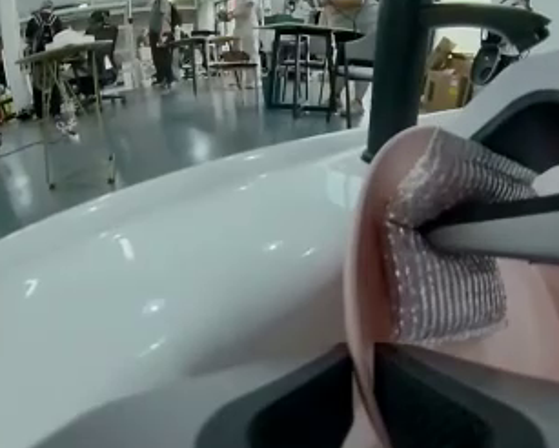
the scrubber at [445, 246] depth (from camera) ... 4 inches.
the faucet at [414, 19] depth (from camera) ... 5 inches.
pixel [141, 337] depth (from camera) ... 4 inches.
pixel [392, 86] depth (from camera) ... 6 inches.
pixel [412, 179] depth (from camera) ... 4 inches.
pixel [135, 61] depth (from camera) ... 176 inches.
